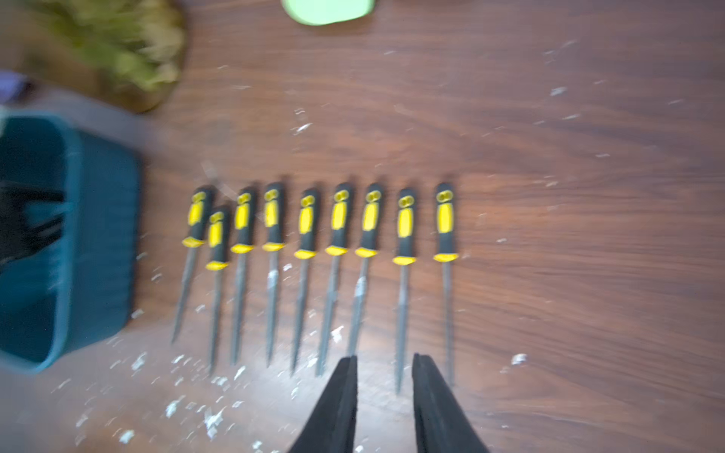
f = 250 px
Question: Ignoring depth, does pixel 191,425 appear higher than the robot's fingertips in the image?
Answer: No.

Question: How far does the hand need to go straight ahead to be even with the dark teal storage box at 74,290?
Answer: Roughly 14.3 cm ahead of the tips.

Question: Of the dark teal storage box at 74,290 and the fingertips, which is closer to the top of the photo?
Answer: The dark teal storage box at 74,290 is nearer the top of the photo than the fingertips.

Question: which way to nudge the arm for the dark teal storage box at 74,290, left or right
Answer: The dark teal storage box at 74,290? left.

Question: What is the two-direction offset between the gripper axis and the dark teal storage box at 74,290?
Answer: Move 31.0 cm to the left and 8.4 cm down.

